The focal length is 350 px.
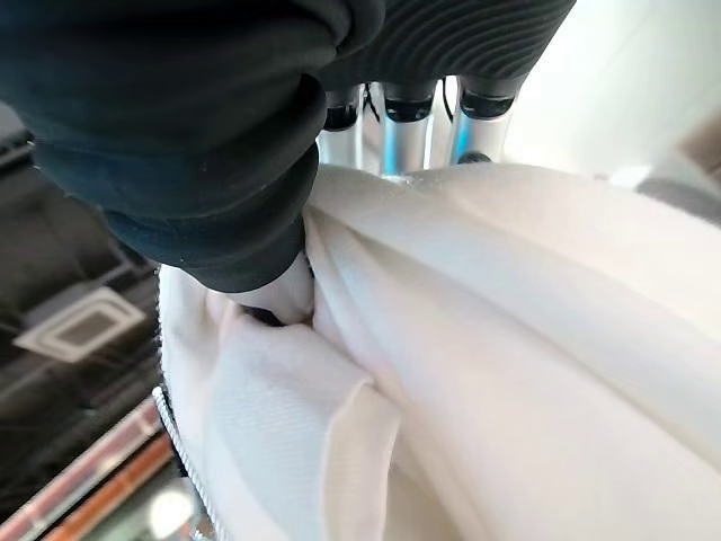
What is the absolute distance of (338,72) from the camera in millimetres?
91

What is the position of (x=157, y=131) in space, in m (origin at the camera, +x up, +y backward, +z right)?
(0.021, -0.047, -0.025)

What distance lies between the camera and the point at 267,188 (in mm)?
66

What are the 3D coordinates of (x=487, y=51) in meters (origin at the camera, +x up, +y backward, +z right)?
(0.057, -0.086, 0.034)

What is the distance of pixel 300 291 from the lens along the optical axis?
84mm

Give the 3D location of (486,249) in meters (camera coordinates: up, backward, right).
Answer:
(0.008, -0.075, 0.030)

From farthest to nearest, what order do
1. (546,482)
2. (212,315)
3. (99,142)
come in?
1. (212,315)
2. (546,482)
3. (99,142)

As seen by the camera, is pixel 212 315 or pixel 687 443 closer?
pixel 687 443

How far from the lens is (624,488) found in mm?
68

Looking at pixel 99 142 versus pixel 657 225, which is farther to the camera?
pixel 657 225

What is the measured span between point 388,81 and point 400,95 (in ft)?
0.103

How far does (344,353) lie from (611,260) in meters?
0.064

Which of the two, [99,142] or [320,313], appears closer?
[99,142]

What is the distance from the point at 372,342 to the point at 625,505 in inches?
2.22

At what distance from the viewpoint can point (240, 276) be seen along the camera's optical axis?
7.2 centimetres

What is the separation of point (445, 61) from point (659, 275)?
71 millimetres

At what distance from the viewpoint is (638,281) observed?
0.079m

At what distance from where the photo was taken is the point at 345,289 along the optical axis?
77 mm

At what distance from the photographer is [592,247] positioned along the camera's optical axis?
0.267ft

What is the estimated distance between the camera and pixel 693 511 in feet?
0.211

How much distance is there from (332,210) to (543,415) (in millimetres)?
62

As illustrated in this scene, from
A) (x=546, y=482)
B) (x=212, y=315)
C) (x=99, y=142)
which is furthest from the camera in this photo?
(x=212, y=315)
